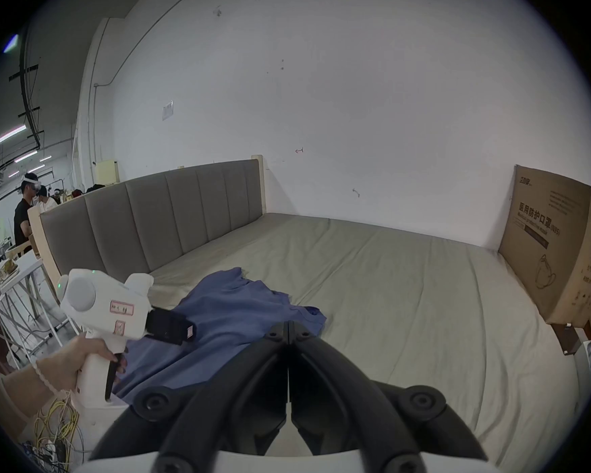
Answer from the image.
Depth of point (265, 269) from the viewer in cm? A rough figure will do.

61 cm

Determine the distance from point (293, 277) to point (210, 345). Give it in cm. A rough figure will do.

32 cm

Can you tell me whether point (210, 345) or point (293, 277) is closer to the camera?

point (210, 345)

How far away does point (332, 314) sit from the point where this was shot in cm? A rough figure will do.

42 cm

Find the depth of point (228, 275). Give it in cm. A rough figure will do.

54 cm

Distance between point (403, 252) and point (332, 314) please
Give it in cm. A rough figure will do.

47 cm

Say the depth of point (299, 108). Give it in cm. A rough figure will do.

94 cm

